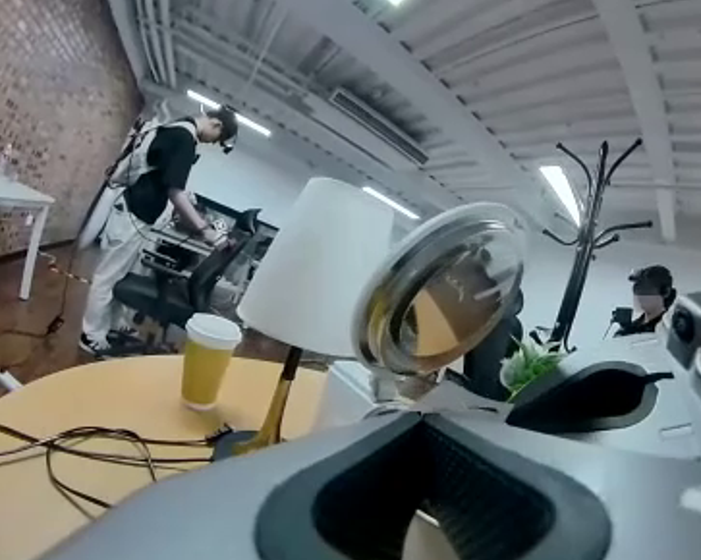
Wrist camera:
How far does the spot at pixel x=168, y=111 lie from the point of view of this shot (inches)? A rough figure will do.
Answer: 148
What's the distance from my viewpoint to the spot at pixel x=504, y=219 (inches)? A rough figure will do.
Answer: 6
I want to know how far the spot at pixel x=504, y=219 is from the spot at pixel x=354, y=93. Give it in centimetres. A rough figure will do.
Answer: 357
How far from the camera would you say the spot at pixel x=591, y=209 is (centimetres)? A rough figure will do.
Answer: 69
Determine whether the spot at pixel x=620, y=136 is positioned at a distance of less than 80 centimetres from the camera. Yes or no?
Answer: no
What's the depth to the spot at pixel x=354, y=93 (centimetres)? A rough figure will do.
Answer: 303
